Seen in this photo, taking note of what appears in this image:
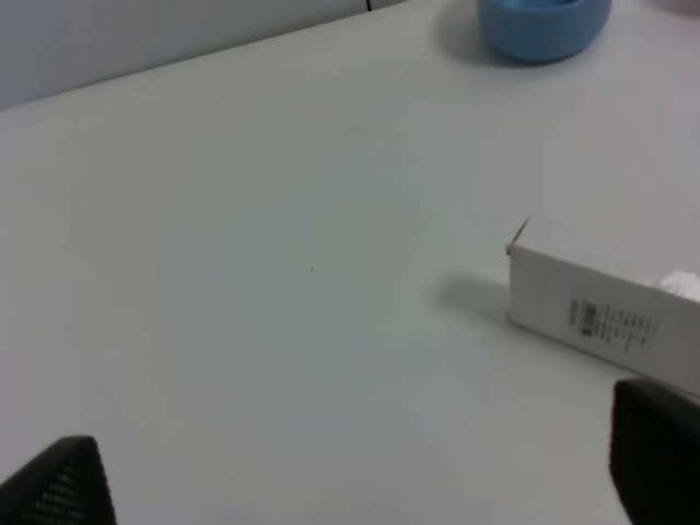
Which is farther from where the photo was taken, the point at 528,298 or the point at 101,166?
the point at 101,166

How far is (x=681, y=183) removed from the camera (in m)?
0.476

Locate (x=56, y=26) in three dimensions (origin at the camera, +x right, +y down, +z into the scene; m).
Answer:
(-0.273, -0.216, 0.627)

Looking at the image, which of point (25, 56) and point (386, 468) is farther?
point (25, 56)

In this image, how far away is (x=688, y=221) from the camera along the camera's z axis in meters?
0.454

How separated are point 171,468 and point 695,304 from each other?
0.995 feet

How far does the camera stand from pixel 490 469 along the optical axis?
37.1cm

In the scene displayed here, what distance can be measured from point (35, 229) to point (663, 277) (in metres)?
0.470

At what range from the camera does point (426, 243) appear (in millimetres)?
480

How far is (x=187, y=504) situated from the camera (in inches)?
15.12

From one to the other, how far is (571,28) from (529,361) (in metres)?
0.288

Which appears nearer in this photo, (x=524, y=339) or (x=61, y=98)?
(x=524, y=339)

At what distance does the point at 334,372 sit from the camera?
424 millimetres

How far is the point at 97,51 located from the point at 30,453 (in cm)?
40.1

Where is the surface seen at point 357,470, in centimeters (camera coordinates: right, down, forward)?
(0.5, 12.1, 38.2)

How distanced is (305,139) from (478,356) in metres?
0.256

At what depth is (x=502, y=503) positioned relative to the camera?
0.358m

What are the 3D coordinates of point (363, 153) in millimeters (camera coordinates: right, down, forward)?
(13, -87, 550)

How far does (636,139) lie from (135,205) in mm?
400

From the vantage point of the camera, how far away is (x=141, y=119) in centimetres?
62.9

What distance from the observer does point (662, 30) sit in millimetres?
587
